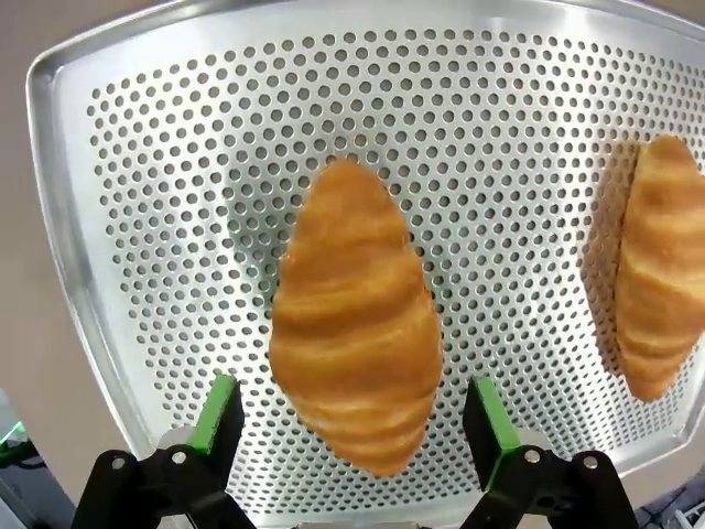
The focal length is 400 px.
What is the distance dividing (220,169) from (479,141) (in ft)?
0.353

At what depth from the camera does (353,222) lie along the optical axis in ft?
0.439

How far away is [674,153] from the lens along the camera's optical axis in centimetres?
13.4

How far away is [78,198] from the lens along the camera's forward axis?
0.502ft

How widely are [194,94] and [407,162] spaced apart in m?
0.092

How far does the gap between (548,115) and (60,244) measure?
23.2cm

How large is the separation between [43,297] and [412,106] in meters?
0.208

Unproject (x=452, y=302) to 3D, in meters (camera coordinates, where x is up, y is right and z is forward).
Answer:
(-0.014, 0.045, 0.178)

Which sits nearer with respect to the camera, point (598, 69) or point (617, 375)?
point (598, 69)

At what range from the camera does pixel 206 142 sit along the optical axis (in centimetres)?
15.0

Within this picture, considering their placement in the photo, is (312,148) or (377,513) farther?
(377,513)

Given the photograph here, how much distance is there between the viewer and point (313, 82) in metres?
0.144

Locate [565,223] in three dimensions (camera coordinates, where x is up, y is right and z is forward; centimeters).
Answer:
(2.3, 9.9, 16.8)

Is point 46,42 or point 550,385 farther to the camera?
point 550,385

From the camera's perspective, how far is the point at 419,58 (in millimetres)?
143

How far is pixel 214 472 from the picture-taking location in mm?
96

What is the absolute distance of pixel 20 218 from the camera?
155 millimetres

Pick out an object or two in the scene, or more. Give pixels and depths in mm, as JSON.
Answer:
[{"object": "perforated metal tray", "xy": [165, 165], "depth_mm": 152}]
